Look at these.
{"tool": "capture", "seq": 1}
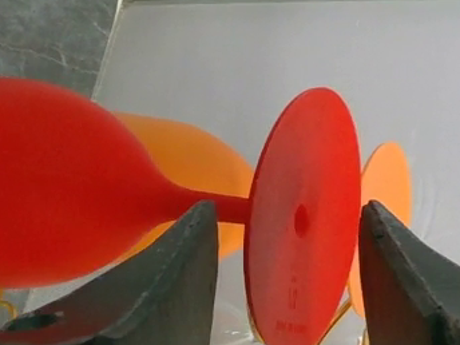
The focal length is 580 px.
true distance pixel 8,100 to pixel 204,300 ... 0.123 m
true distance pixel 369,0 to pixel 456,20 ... 0.084 m
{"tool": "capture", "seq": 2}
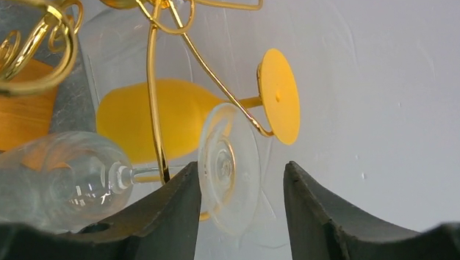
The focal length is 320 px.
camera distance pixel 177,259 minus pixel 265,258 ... -0.326 m
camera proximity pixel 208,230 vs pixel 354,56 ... pixel 354,56
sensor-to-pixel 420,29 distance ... 0.288 m
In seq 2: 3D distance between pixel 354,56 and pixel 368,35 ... 0.023 m
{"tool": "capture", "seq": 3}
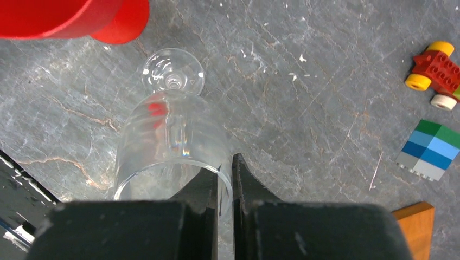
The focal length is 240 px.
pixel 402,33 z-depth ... 0.314 m
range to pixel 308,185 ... 0.358 m
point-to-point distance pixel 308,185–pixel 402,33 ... 0.246 m
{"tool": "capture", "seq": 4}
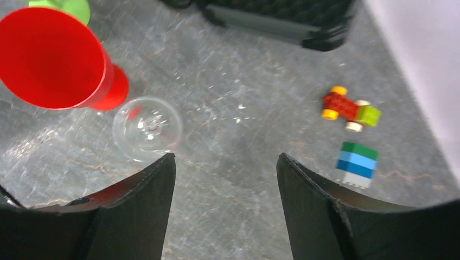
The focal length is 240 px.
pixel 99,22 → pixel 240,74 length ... 0.232 m
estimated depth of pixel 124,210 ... 0.075 m
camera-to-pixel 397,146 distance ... 0.524 m
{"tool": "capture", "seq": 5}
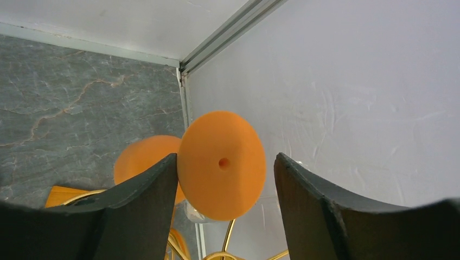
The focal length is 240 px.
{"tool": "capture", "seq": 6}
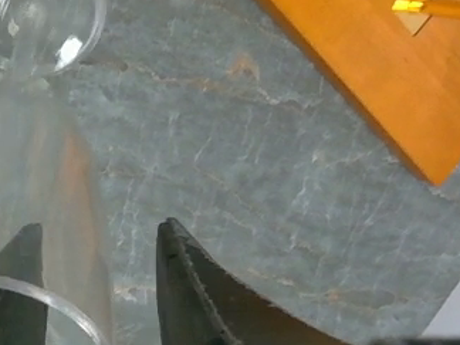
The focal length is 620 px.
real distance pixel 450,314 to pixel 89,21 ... 0.358 m
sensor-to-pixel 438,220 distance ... 0.466 m
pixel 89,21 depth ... 0.296 m
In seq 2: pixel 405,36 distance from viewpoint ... 0.296 m
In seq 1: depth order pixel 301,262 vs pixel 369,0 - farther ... pixel 369,0
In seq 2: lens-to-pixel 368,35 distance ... 0.314 m
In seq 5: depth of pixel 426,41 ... 0.248 m
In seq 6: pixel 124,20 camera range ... 0.308 m
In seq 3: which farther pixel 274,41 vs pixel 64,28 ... pixel 274,41
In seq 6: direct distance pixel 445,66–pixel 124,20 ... 0.197 m
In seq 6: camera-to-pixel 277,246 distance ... 0.404 m
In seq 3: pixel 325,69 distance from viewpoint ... 0.306 m
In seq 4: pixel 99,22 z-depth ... 0.347 m
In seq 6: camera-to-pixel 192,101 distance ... 0.342 m
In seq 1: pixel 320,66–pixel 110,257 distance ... 0.377 m
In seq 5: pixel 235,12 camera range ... 0.441 m
